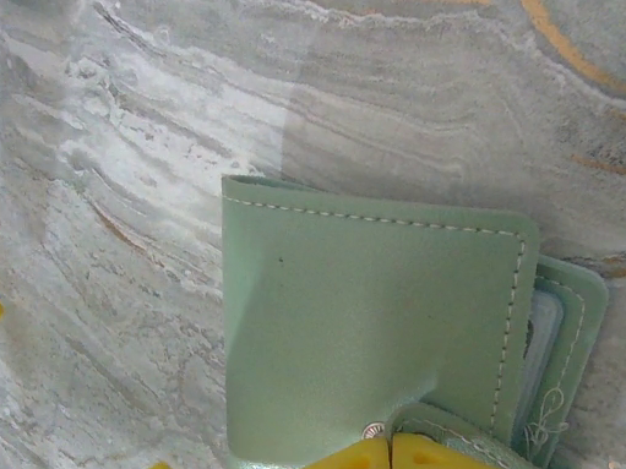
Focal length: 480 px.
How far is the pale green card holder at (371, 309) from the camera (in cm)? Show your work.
Physical size ≈ 7.7 cm
Opposite edges: (224, 322), (594, 332)
Size in pixels = √((594 - 224)² + (332 - 322)²) = 370 px
Distance from the camera = focal length × physical size / size in pixels = 480 × 7.7 / 370 = 10.0 cm
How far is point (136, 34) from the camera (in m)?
0.12
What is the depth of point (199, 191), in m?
0.13
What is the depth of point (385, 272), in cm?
8.9
